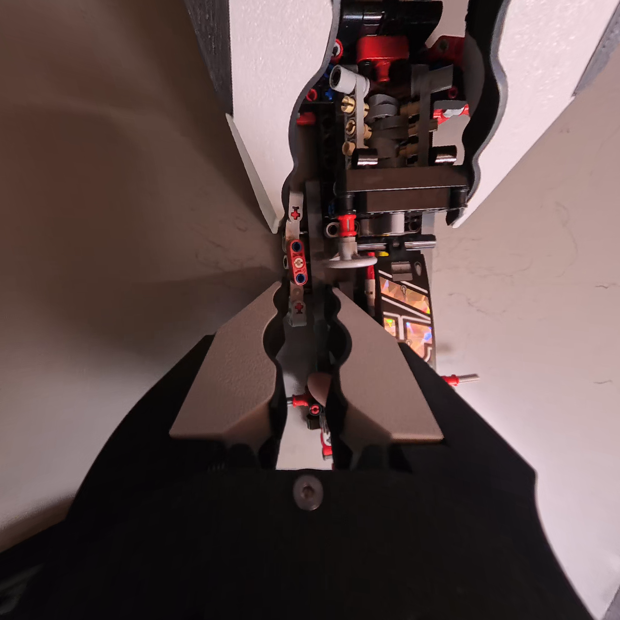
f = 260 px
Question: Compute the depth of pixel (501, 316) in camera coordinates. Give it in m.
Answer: about 0.179 metres

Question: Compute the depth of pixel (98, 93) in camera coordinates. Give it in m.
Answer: about 0.122 metres

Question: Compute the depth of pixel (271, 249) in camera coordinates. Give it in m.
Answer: about 0.149 metres

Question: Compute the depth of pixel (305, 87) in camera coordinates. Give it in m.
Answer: about 0.075 metres

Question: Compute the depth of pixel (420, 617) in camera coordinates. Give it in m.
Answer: about 0.037 metres

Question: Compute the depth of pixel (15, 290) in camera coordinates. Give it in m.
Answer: about 0.136 metres

